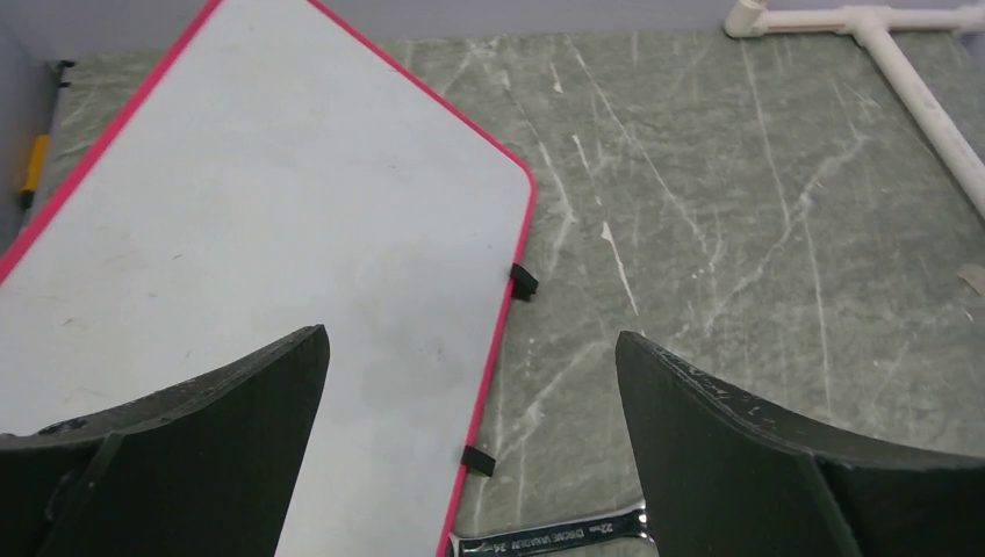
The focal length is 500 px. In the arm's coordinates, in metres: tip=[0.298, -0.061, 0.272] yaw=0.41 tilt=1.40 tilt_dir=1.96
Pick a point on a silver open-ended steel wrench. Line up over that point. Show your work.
Silver open-ended steel wrench: at (617, 525)
Going straight down, the gripper lands at: (446, 465)
Offset right in the image ≈ 0.129 m
Offset up in the image ≈ -0.034 m
Image right, in the arm's axes = (cos(yaw), sin(yaw)) = (cos(0.41), sin(0.41)) = (0.917, 0.399)
Image up, in the arm's axes = (-sin(yaw), cos(yaw)) = (-0.399, 0.917)
Move = offset right × image right + offset up × image up = 0.129 × (0.917, 0.399) + (-0.034) × (-0.399, 0.917) = (0.132, 0.020) m
Goal = tip + move = (0.298, -0.061) + (0.132, 0.020) = (0.430, -0.041) m
Length of the move = √(0.132² + 0.020²) = 0.134 m
Lined up before moving (within 0.02 m)? 0.134 ≥ 0.02, so no
